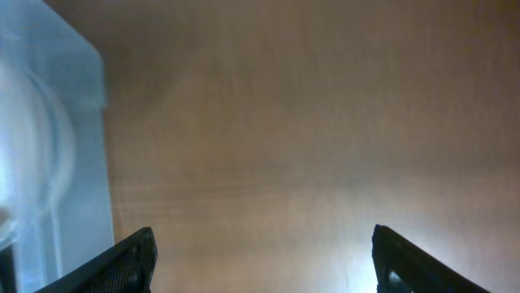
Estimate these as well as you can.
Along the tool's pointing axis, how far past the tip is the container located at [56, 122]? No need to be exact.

6 inches.

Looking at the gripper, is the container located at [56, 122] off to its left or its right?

Left.

